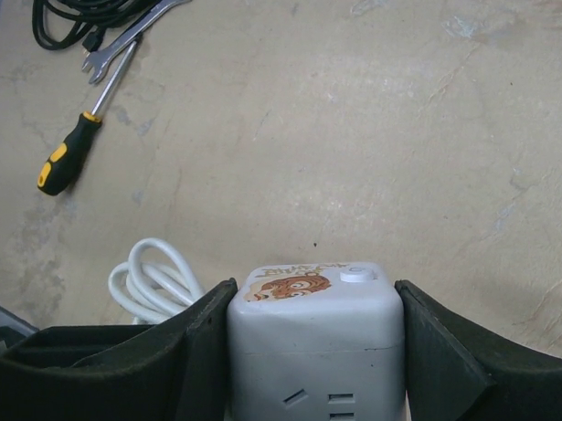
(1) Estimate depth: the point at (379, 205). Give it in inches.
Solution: Approximately 11.1 inches.
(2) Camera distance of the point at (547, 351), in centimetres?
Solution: Approximately 22.0 centimetres.
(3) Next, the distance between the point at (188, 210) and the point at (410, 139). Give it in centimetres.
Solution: Approximately 21.0 centimetres.
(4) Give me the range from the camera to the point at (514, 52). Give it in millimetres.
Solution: Approximately 244 millimetres.
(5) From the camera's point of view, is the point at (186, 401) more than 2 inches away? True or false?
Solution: True.
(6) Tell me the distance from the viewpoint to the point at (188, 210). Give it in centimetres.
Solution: Approximately 37.8 centimetres.
